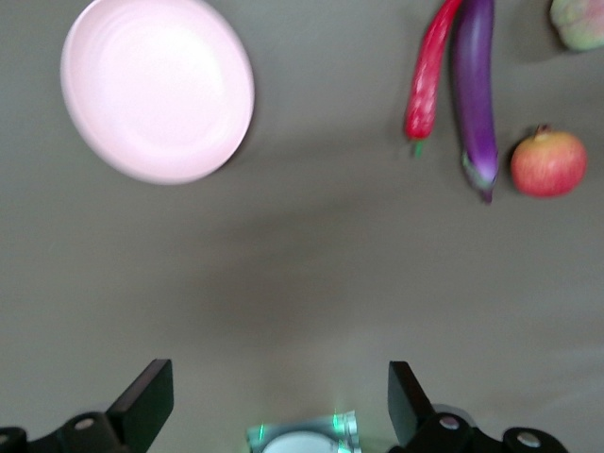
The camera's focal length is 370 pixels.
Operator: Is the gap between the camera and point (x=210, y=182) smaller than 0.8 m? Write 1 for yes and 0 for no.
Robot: 1
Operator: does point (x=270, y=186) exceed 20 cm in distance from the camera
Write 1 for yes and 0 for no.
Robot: 1
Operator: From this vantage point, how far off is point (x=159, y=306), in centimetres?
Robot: Close to 52.2 cm.
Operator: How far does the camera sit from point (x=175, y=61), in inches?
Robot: About 15.5 in.
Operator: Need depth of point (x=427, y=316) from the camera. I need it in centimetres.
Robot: The depth is 55.1 cm.
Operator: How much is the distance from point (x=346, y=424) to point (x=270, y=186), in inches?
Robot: approx 17.5 in
